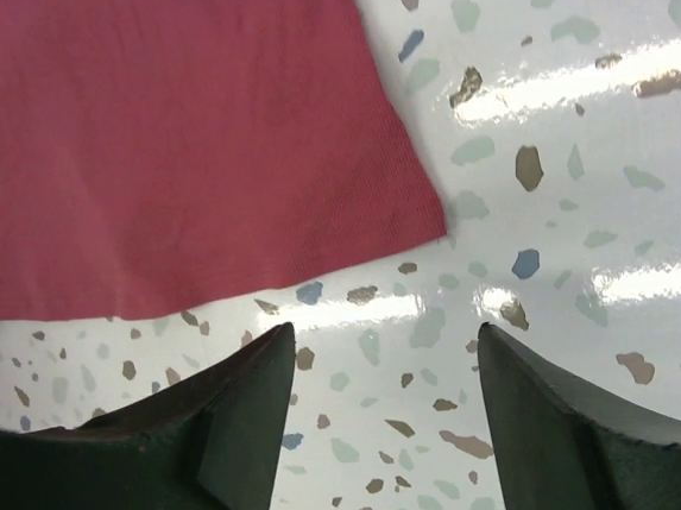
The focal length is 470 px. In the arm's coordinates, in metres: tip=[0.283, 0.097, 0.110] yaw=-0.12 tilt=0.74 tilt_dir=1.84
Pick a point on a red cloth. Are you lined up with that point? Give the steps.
Red cloth: pixel (205, 142)
Spot straight below the gripper: (451, 277)
Gap right in the picture ~ -0.143 m
Gap up in the picture ~ 0.072 m
Picture right, in the arm's axes = (cos(yaw), sin(yaw)) = (cos(-0.12), sin(-0.12)) = (0.993, -0.120)
Picture up, in the arm's axes = (-sin(yaw), cos(yaw)) = (0.120, 0.993)
Move = gap right * picture right + gap up * picture up = -0.143 * (0.993, -0.120) + 0.072 * (0.120, 0.993) = (-0.133, 0.089) m
New position = tip + move = (0.283, 0.097) + (-0.133, 0.089) = (0.150, 0.186) m
Length of the move = sqrt((-0.133)**2 + 0.089**2) = 0.160 m
Lined up (within 0.02 m)? 0.160 >= 0.02, so no
